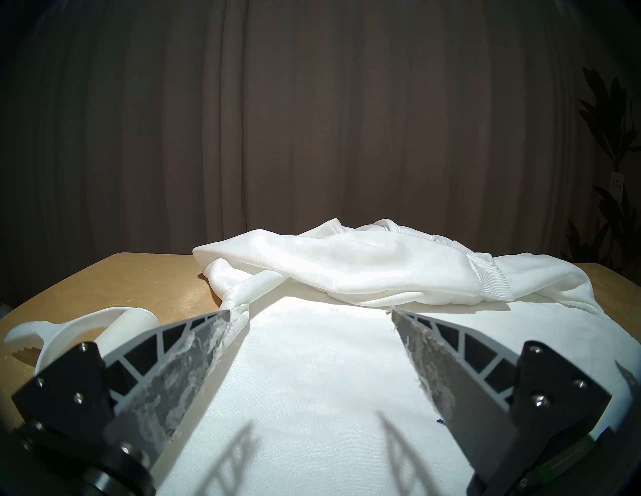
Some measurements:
Please determine how far apart the surface at <441, 288> and the surface at <294, 463> are. Answer in inches.

About 9.3 inches

Judging from the image, how far is the surface at <460, 175> from the surface at <164, 246> (inches)?

About 52.1 inches

Which of the surface at <441, 288> and the surface at <164, 246> is at the front, depth-wise?

The surface at <441, 288>

The surface at <250, 82> is how far from the surface at <323, 482> (inches)?

About 44.0 inches

